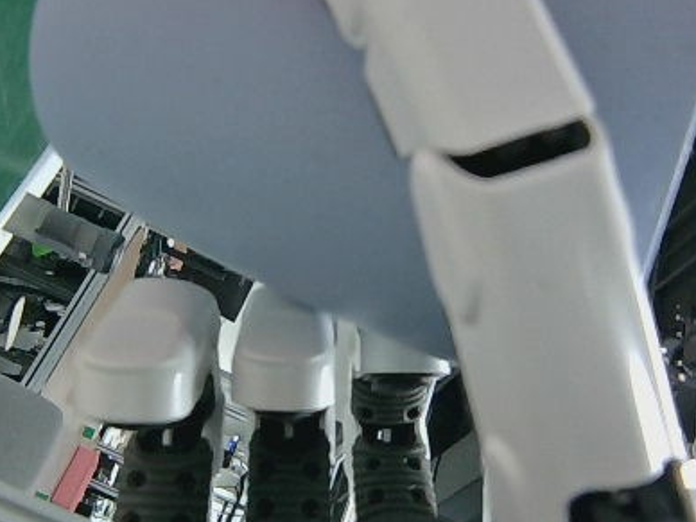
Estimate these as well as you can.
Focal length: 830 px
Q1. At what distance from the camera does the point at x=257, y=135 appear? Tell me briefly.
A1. From the viewpoint of this photo, the point at x=257, y=135 is 11.6 cm away.

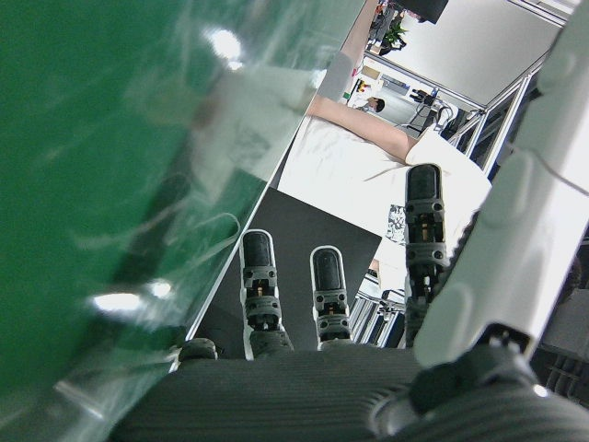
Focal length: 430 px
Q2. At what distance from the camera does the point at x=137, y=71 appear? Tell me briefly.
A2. From the viewpoint of this photo, the point at x=137, y=71 is 6.6 cm away.

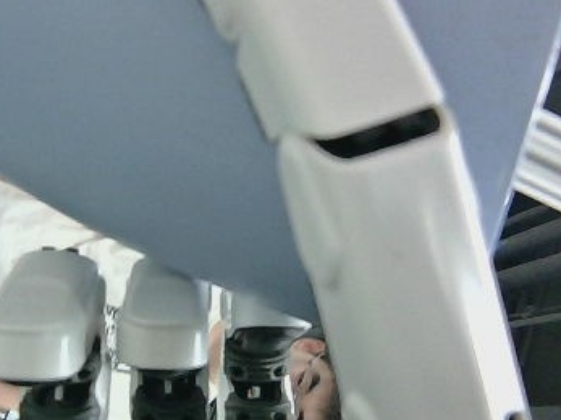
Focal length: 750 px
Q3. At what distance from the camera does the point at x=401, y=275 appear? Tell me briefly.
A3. From the viewpoint of this photo, the point at x=401, y=275 is 7.6 cm away.

